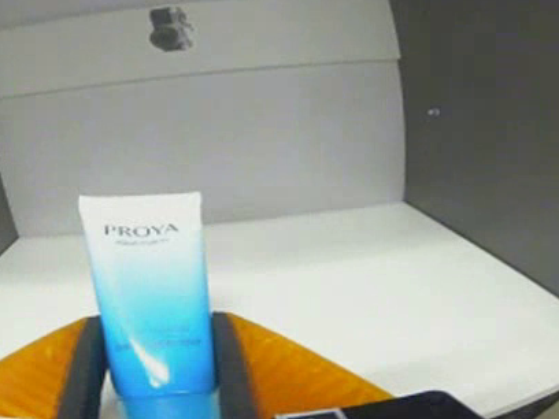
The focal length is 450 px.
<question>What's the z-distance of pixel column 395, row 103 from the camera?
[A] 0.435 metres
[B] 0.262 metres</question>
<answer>[A]</answer>
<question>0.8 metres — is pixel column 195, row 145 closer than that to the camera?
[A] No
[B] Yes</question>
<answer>[B]</answer>
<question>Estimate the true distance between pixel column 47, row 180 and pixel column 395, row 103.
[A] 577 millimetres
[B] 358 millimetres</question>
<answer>[B]</answer>
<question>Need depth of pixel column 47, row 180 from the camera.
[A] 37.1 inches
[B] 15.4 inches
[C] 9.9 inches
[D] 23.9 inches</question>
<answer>[B]</answer>
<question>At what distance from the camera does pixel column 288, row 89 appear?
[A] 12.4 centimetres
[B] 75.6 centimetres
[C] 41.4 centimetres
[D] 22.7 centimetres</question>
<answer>[C]</answer>
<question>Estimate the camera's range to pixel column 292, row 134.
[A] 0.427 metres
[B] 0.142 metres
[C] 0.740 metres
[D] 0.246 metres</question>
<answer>[A]</answer>
